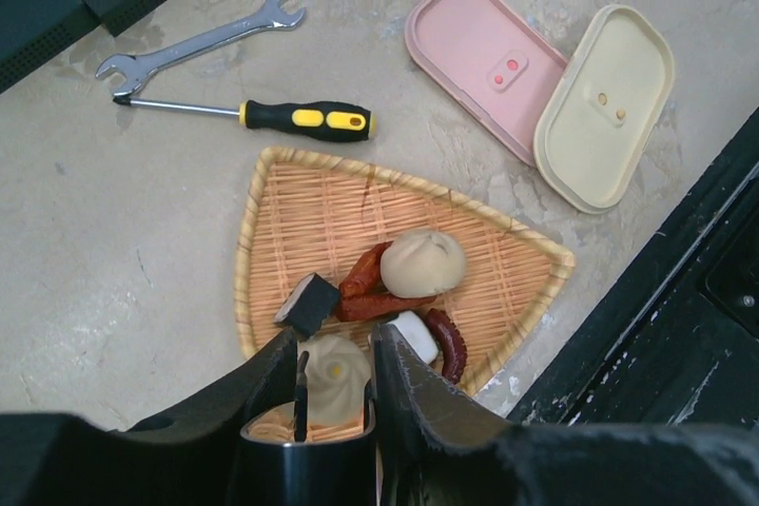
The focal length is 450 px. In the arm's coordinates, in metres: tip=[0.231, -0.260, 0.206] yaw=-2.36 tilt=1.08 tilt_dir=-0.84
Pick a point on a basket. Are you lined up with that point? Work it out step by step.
Basket: pixel (331, 205)
Spot straight below the gripper: (330, 348)
Offset right in the picture ≈ -0.001 m
Offset up in the picture ≈ 0.104 m
Picture right, in the arm's axes = (cos(yaw), sin(yaw)) = (cos(-2.36), sin(-2.36)) = (-0.710, -0.704)
Picture up, in the arm's axes = (-sin(yaw), cos(yaw)) = (0.704, -0.710)
Move = offset right × picture right + offset up × picture up = -0.001 × (-0.710, -0.704) + 0.104 × (0.704, -0.710) = (0.074, -0.073) m
Goal = tip + move = (0.231, -0.260) + (0.074, -0.073) = (0.305, -0.333) m
Distance to move = √(0.074² + (-0.073)²) = 0.104 m
Lined up (within 0.02 m)? 0.104 ≥ 0.02, so no
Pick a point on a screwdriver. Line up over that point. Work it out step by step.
Screwdriver: pixel (334, 121)
Spot straight below the gripper: (330, 348)
Offset right in the picture ≈ 0.000 m
Offset up in the picture ≈ 0.165 m
Picture right, in the arm's axes = (cos(yaw), sin(yaw)) = (cos(-2.36), sin(-2.36)) = (-0.710, -0.704)
Picture up, in the arm's axes = (-sin(yaw), cos(yaw)) = (0.704, -0.710)
Move = offset right × picture right + offset up × picture up = 0.000 × (-0.710, -0.704) + 0.165 × (0.704, -0.710) = (0.116, -0.117) m
Goal = tip + move = (0.231, -0.260) + (0.116, -0.117) = (0.347, -0.377) m
Distance to move = √(0.116² + (-0.117)²) = 0.165 m
Lined up before the move (within 0.02 m)? 0.165 ≥ 0.02, so no
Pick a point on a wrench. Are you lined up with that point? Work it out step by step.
Wrench: pixel (136, 65)
Spot straight below the gripper: (330, 348)
Offset right in the picture ≈ -0.155 m
Offset up in the picture ≈ 0.216 m
Picture right, in the arm's axes = (cos(yaw), sin(yaw)) = (cos(-2.36), sin(-2.36)) = (-0.710, -0.704)
Picture up, in the arm's axes = (-sin(yaw), cos(yaw)) = (0.704, -0.710)
Move = offset right × picture right + offset up × picture up = -0.155 × (-0.710, -0.704) + 0.216 × (0.704, -0.710) = (0.262, -0.044) m
Goal = tip + move = (0.231, -0.260) + (0.262, -0.044) = (0.493, -0.304) m
Distance to move = √(0.262² + (-0.044)²) = 0.266 m
Lined up (within 0.02 m)? 0.266 ≥ 0.02, so no
